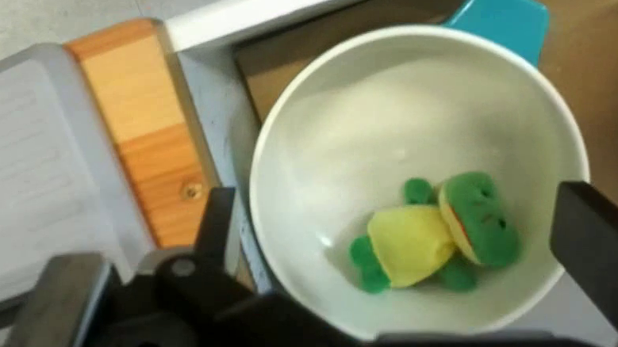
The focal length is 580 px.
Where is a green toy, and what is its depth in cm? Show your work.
Position in the image: (449, 223)
Edges: (351, 244), (513, 226)
Apparent size = √((513 − 351)² + (244 − 226)²) = 163 px
Real size ≈ 6.6 cm
Depth = focal length × real size ÷ apparent size = 580 × 6.6 ÷ 163 = 23.5 cm
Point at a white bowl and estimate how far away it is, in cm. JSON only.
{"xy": [417, 104], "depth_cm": 24.1}
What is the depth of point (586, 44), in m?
0.257
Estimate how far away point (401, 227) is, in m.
0.239
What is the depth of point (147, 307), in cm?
10.6
